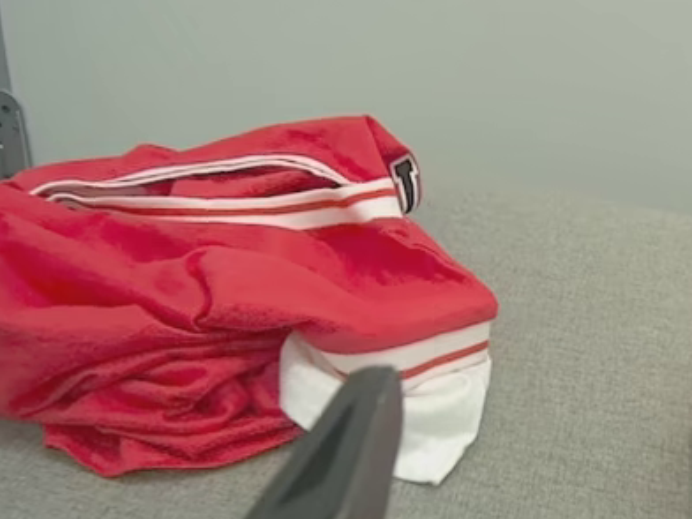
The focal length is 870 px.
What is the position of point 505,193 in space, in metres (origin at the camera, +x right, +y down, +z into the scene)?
(0.099, -0.042, 0.532)

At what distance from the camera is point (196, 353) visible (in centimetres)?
31.2

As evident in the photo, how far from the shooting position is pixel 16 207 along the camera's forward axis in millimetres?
346

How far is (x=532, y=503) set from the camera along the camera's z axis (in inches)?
11.09

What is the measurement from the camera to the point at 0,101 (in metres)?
1.004

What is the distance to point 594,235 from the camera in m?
0.469

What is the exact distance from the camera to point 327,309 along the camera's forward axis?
0.301 m

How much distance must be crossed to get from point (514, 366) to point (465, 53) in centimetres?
53.7

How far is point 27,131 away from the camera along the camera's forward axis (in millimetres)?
1038

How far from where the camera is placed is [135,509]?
29.1 centimetres

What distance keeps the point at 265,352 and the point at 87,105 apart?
2.436 ft

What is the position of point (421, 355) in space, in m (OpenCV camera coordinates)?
(0.027, 0.034, 0.308)

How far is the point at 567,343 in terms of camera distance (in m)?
0.365

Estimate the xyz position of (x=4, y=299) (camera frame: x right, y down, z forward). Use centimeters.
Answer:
(-10.7, 1.4, 30.9)
